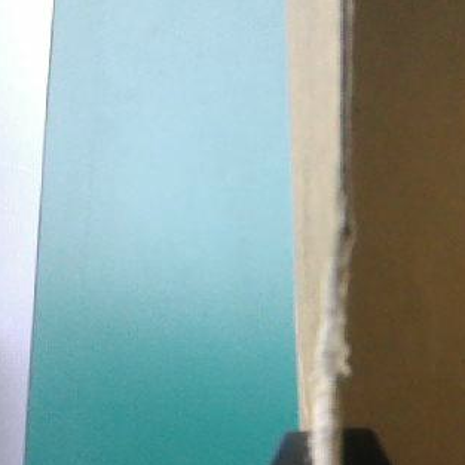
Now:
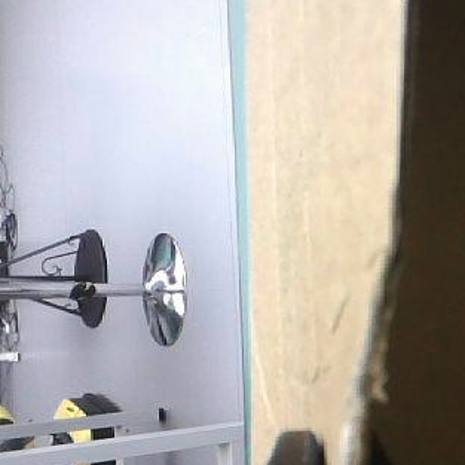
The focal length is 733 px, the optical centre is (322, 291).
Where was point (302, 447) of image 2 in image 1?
on the gripper
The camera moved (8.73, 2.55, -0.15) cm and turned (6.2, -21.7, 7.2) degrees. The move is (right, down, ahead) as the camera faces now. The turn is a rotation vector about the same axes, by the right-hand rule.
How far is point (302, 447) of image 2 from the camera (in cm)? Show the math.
Same point in image 1: it moves with the camera, so can't triangulate
Depth by eye: about 10.8 cm
